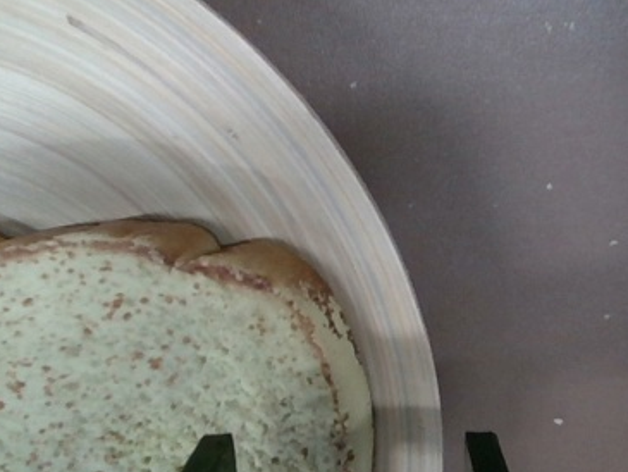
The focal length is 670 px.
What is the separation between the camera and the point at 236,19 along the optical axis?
19.6 cm

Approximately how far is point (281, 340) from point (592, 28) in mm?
124

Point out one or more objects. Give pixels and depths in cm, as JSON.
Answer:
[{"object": "bread", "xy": [81, 393], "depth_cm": 18.7}]

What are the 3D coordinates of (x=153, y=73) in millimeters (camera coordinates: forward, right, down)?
(165, -38, -39)

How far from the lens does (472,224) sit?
0.202 meters

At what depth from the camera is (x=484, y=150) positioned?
0.643ft

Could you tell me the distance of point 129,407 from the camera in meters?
0.185

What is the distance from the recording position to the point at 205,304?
0.172 metres

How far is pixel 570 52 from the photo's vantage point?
18.6 cm

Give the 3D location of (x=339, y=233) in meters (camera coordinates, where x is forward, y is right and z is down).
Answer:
(0.166, 0.007, -0.001)

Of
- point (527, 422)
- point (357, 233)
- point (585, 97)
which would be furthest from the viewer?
point (527, 422)

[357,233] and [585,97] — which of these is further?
[585,97]

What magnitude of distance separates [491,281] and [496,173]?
3.5 centimetres

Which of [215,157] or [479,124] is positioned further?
[479,124]

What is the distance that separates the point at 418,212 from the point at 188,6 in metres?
0.091

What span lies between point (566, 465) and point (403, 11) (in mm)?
158

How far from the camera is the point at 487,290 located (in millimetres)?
207

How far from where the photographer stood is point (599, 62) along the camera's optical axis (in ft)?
0.609
